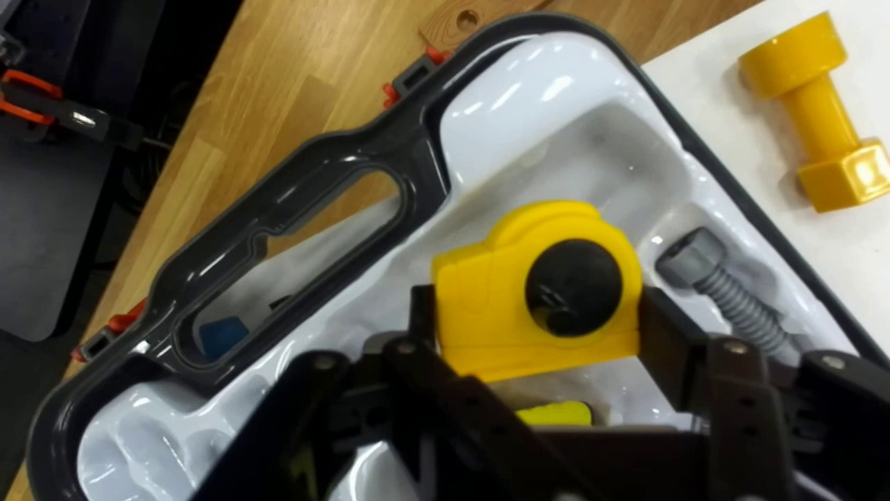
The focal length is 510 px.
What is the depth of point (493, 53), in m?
0.165
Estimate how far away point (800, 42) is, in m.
0.176
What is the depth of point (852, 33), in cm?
19.4
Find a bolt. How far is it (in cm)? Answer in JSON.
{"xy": [690, 261], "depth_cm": 15.8}
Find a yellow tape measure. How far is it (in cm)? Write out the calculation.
Location: (539, 287)
Opposite edges: (522, 207), (550, 370)
Apparent size = sqrt((550 - 522)**2 + (370 - 207)**2) = 165 px
Real size ~ 5.2 cm
Depth = focal length * real size / apparent size = 510 * 5.2 / 165 = 16.1 cm
